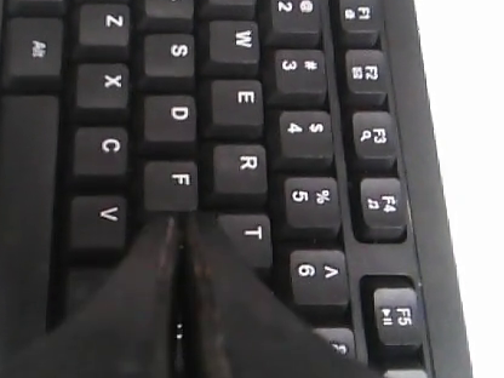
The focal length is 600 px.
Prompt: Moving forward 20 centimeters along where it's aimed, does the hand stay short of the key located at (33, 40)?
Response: No.

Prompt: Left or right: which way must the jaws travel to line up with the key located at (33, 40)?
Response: Left.

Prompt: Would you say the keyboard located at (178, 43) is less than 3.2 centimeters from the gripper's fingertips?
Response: No.

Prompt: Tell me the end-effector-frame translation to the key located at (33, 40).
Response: 4.1 centimeters left, 3.5 centimeters up, 6.9 centimeters forward.

